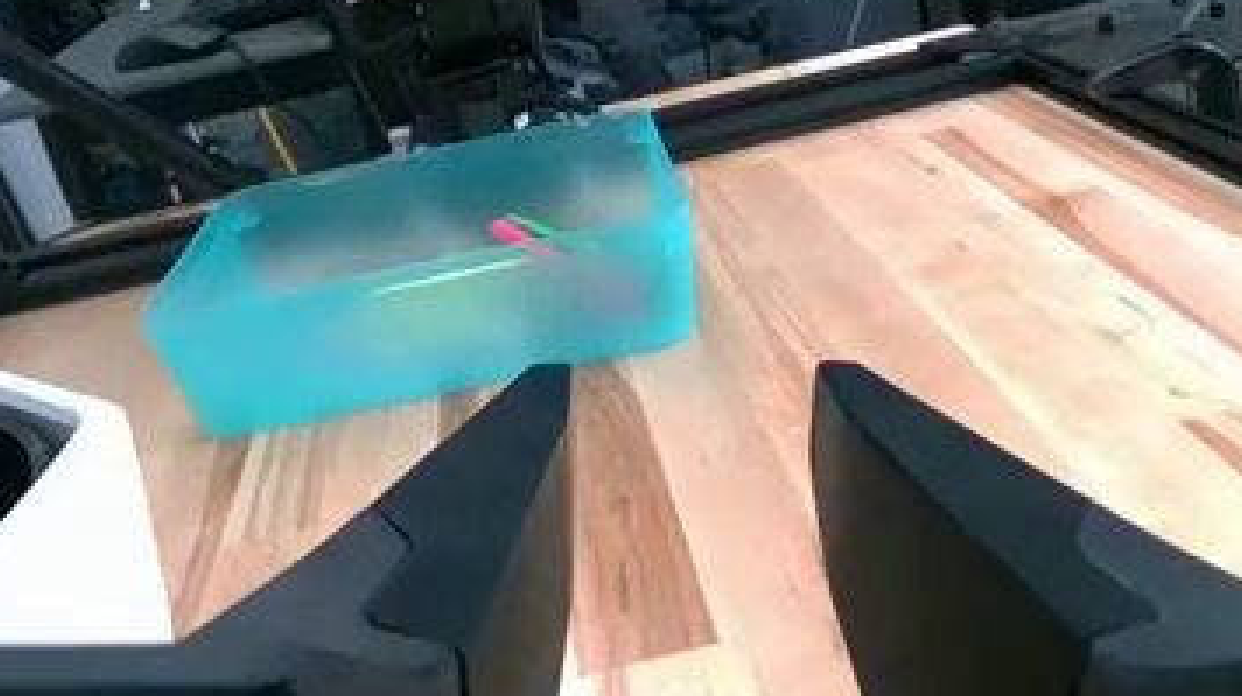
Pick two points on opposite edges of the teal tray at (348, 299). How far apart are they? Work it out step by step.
Physical span: about 24.4 cm
Edge pixels: (149, 331), (687, 218)
Apparent span = sqrt((687 - 149)^2 + (331 - 218)^2) = 550 px
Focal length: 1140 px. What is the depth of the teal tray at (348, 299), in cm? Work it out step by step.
Distance from the camera = focal length * physical span / apparent span = 1140 * 24.4 / 550 = 50.6 cm
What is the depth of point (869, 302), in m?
0.530
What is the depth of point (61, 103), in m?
0.709
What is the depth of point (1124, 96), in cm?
68.0
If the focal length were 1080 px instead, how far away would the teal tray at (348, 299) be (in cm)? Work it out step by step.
Distance from the camera = focal length * physical span / apparent span = 1080 * 24.4 / 550 = 47.9 cm
